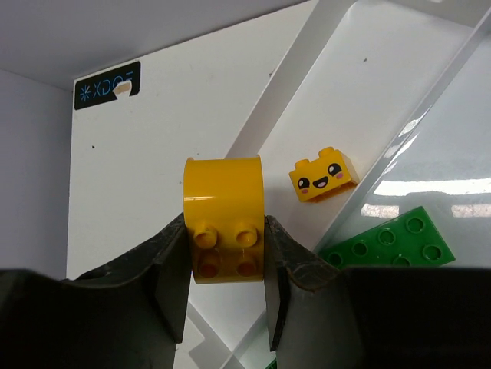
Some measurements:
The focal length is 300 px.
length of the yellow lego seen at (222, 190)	2.2in.
